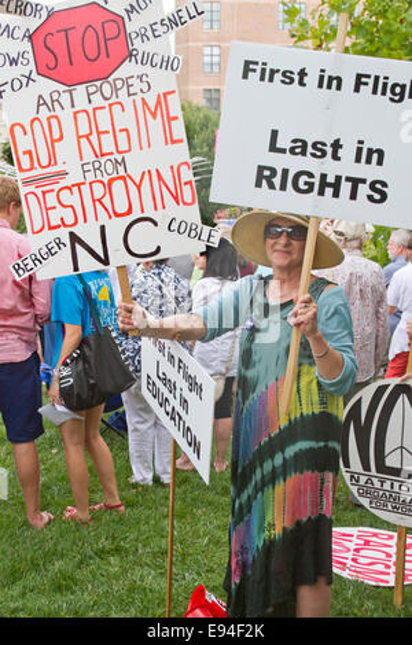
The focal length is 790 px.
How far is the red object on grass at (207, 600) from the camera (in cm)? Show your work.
Edge pixels: (184, 613), (226, 613)
Real size ≈ 16.0 cm
Apparent size = 226 − 184 = 42 px
Depth = focal length × real size ÷ apparent size = 790 × 16.0 ÷ 42 = 301.0 cm
